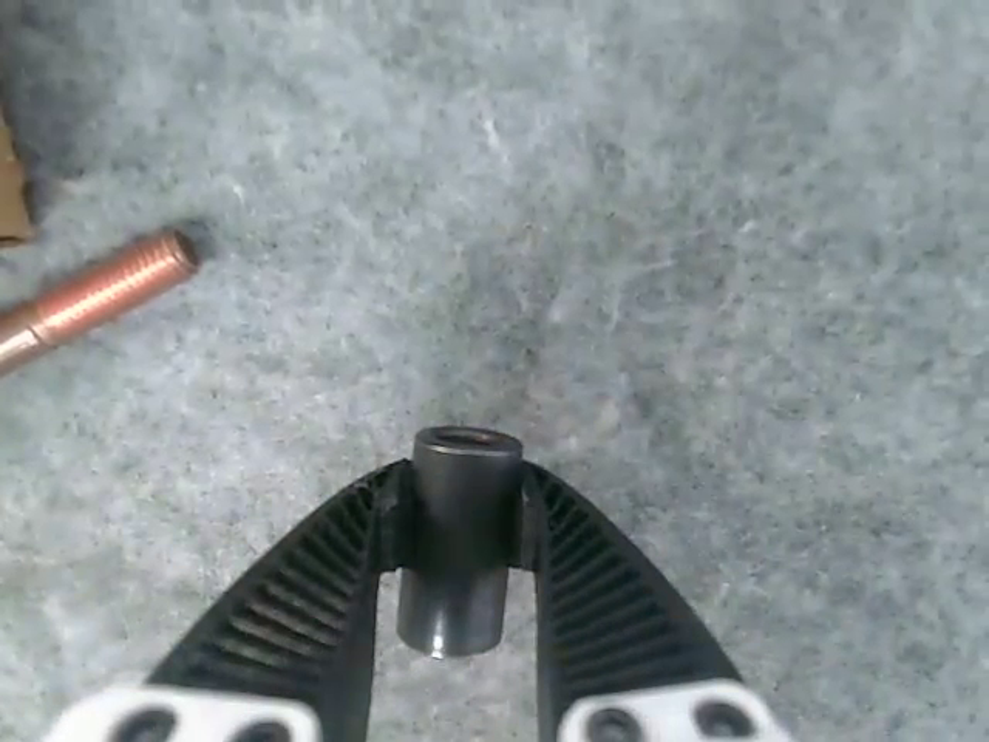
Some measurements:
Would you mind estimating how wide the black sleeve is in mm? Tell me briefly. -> Edge to edge, the black sleeve spans 18 millimeters.
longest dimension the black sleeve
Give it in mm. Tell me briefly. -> The real-world length of the black sleeve comes to approximately 39 millimeters.
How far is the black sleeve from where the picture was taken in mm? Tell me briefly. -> The camera sees the black sleeve at a depth of 116 millimeters.
